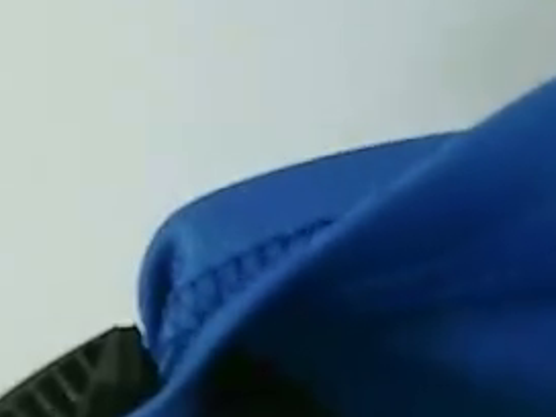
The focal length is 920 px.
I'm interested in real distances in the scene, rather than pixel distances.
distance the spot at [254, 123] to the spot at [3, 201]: 92 millimetres
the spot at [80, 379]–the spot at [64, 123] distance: 187 millimetres
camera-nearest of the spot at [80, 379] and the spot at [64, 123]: the spot at [80, 379]
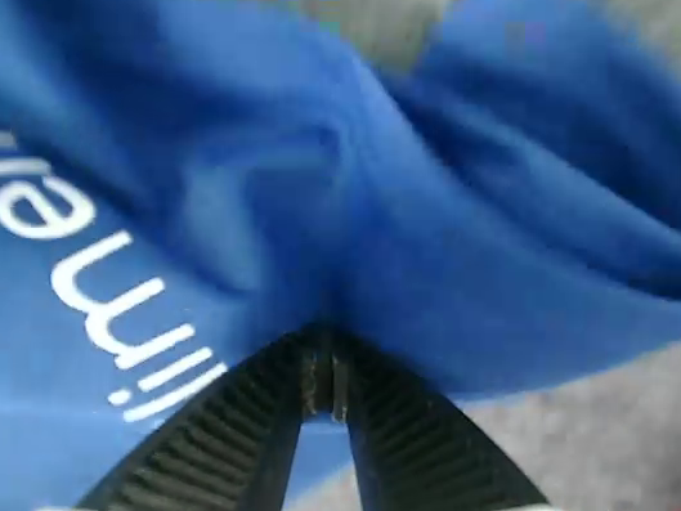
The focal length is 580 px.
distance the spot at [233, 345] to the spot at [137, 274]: 28 millimetres
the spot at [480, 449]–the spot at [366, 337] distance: 47 millimetres
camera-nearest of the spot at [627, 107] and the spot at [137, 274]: the spot at [627, 107]
